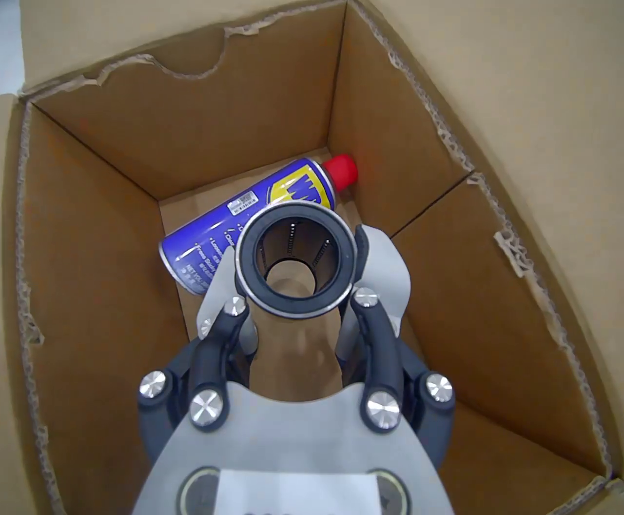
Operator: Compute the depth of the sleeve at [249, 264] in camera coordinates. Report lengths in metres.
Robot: 0.097 metres
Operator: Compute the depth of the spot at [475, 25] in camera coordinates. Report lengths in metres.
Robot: 0.107 metres
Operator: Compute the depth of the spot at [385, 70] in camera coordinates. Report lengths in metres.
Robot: 0.138 metres
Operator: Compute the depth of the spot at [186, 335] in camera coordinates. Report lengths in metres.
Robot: 0.220 metres
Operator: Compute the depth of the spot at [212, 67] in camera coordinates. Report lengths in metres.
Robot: 0.161 metres
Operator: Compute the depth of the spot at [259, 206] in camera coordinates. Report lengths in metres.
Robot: 0.192 metres
